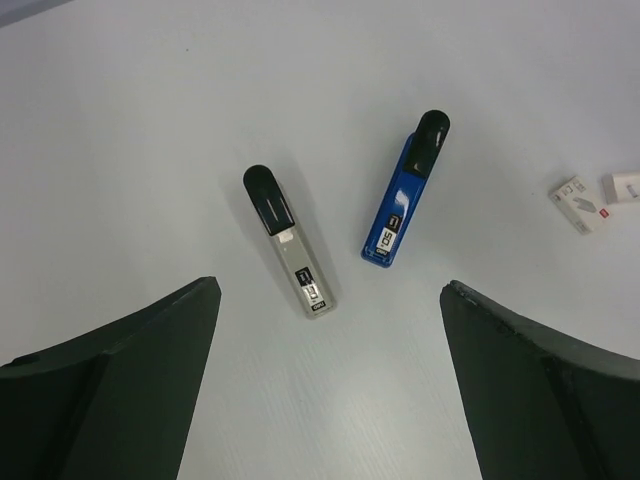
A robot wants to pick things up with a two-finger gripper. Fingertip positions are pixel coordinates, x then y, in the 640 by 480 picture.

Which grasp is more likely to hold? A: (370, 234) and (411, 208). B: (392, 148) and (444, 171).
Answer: B

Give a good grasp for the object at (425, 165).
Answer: [[380, 183], [429, 202]]

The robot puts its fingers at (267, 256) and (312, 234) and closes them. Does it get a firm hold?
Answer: Yes

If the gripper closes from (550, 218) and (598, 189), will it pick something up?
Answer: Yes

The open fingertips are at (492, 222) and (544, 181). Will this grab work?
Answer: No

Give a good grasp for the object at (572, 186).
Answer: [[554, 176], [600, 237]]

